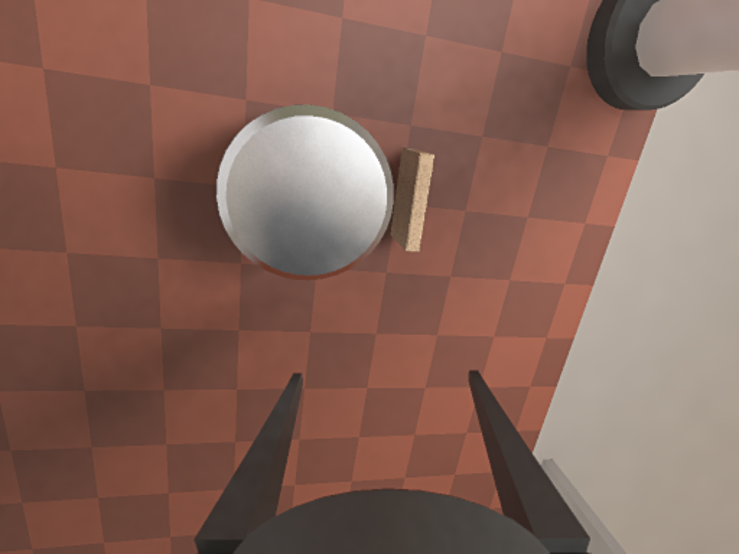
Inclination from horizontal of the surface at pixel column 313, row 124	1 deg
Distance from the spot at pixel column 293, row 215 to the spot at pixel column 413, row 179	107 millimetres
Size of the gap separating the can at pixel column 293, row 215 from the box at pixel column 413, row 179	32 millimetres
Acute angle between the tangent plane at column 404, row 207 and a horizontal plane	89 deg
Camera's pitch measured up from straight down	25 deg
